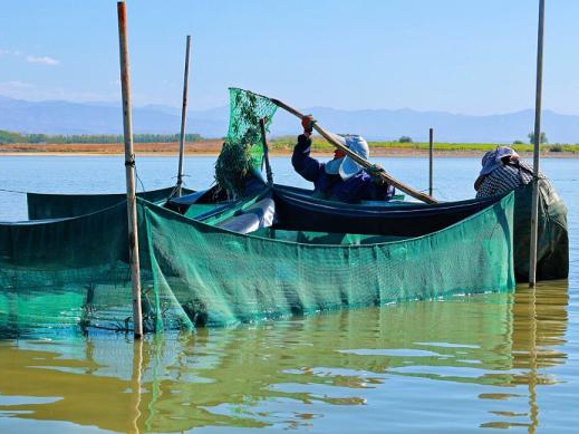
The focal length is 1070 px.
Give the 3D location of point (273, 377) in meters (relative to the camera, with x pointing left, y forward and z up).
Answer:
(0.12, 8.03, -1.20)

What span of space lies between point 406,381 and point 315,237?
4.60 m

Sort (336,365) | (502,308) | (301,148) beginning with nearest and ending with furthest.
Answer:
(336,365), (502,308), (301,148)

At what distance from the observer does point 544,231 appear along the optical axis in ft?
42.9

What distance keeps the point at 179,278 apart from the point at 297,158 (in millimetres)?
5219

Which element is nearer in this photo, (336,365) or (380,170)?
(336,365)

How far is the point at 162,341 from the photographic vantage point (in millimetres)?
8884

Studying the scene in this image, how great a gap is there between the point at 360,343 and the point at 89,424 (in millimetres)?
3208

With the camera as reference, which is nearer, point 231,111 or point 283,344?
point 283,344

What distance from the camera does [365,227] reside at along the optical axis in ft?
38.6

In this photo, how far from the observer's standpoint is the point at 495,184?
13.1 m

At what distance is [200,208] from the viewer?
12.9 metres

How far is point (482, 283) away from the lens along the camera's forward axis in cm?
1183

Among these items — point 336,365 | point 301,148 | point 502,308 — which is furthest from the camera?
point 301,148

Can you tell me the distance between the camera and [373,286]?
10507 mm

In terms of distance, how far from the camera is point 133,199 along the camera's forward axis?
8307mm

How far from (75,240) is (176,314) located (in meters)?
1.04

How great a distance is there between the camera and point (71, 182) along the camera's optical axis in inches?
1513

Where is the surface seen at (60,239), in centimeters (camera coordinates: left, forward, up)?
(187, 875, -18)

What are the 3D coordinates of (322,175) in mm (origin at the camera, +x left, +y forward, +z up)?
(-431, 13781, 531)

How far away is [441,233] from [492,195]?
1.98 m

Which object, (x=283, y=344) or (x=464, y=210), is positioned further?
(x=464, y=210)

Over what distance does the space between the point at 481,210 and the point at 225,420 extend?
18.7ft
